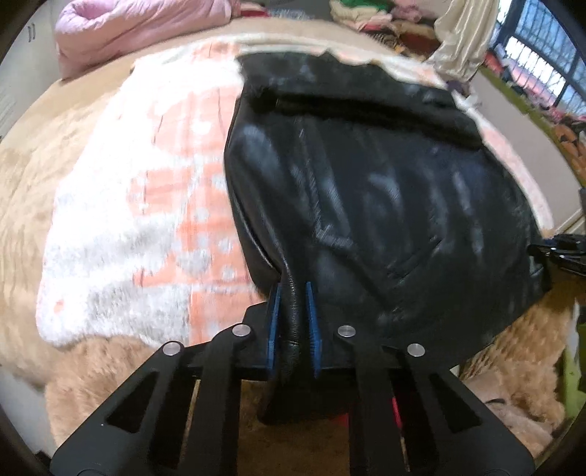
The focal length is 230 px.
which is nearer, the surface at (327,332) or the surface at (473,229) surface at (327,332)
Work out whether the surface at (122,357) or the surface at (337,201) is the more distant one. surface at (337,201)
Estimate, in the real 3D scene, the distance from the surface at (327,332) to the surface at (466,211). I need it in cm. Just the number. 22.3
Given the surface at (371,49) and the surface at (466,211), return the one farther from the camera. surface at (371,49)
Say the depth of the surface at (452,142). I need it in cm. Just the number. 27.1
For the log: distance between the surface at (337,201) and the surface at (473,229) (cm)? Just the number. 16.6
